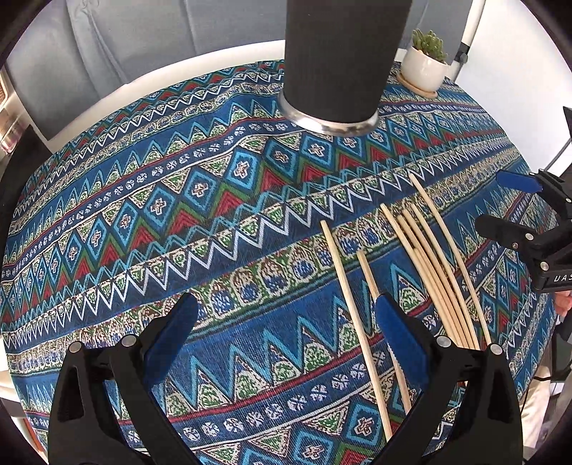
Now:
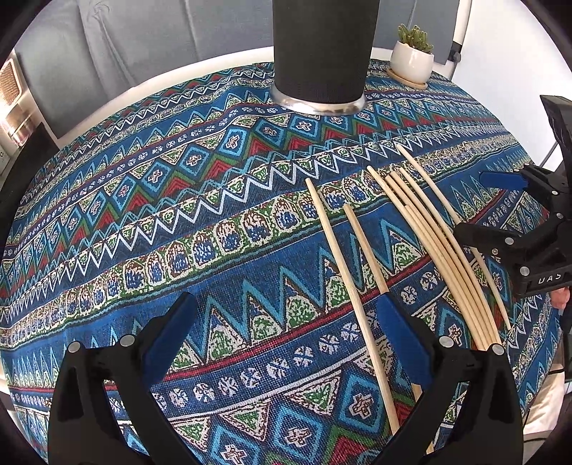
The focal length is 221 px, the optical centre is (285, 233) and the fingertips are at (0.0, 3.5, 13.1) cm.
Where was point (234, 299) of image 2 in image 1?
[256, 347]
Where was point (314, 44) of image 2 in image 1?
[332, 57]
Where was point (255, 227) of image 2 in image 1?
[272, 277]
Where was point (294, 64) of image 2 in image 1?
[306, 75]
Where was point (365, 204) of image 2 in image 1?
[378, 247]
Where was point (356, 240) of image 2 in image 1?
[367, 287]
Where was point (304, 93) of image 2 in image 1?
[317, 110]
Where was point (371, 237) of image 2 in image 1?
[381, 283]
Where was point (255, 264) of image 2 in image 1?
[274, 314]
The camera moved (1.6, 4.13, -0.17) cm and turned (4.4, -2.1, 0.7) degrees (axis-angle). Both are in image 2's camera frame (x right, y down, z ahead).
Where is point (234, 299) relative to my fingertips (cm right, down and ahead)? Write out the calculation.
Same point in image 1: (256, 347)
Lens distortion: too large to triangulate
Depth ≈ 11.6 cm
Right of the camera ≈ -2.8 cm
Down from the camera ≈ 3.6 cm
From the fingertips = (right, down, depth) − fingertips = (-2.8, 3.6, 11.6) − (0.0, 3.5, 13.1) = (-2.8, 0.1, -1.5) cm
If I closed now, would that point be between the fingertips? maybe
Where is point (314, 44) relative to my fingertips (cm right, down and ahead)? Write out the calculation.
Same point in image 1: (332, 57)
Lens distortion: too large to triangulate
Depth ≈ 14.1 cm
Right of the camera ≈ 2.6 cm
Down from the camera ≈ -16.8 cm
From the fingertips = (right, down, depth) − fingertips = (2.6, -16.8, 14.1) − (0.0, 3.5, 13.1) = (2.6, -20.3, 1.0) cm
If I closed now, would that point be between the fingertips? no
